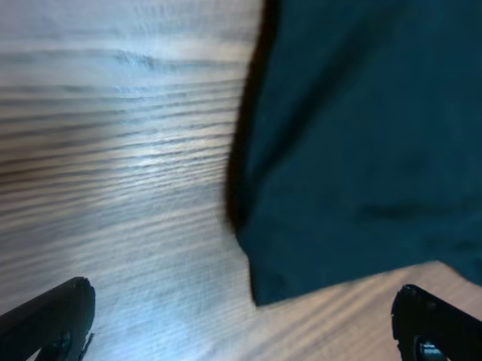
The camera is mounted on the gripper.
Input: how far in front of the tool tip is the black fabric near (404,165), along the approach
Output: 13.7 cm
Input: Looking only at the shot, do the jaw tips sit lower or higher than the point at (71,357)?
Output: higher
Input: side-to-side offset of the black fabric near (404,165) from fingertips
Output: right 11.1 cm
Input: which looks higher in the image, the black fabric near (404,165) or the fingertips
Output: the black fabric near (404,165)
